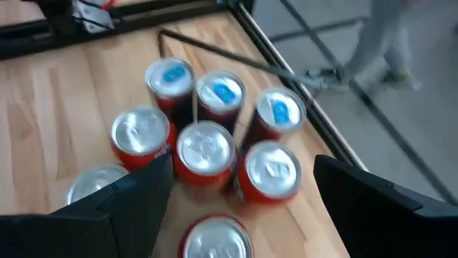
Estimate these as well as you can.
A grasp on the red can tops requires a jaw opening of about 60mm.
